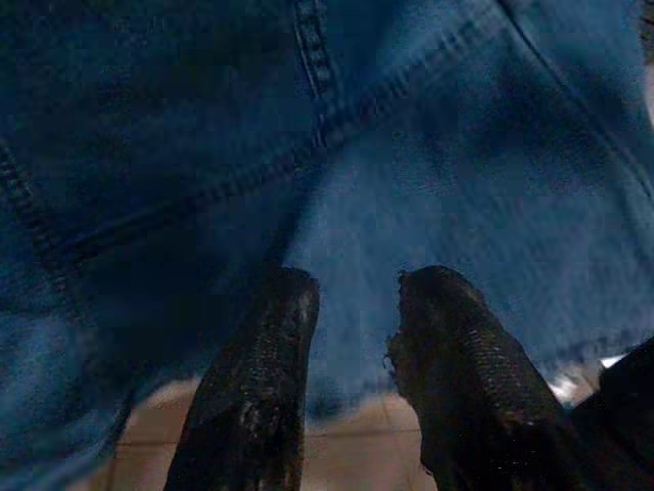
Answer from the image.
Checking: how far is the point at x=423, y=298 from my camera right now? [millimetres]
Roughly 84 mm from the viewpoint.
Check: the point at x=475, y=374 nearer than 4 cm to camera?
no
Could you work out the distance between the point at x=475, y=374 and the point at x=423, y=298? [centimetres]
The distance is about 2.3 cm.
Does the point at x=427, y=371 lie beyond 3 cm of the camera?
yes
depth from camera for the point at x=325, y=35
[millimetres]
Estimated at 179 mm.
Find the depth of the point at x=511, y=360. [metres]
It's roughly 0.064 m from the lens.
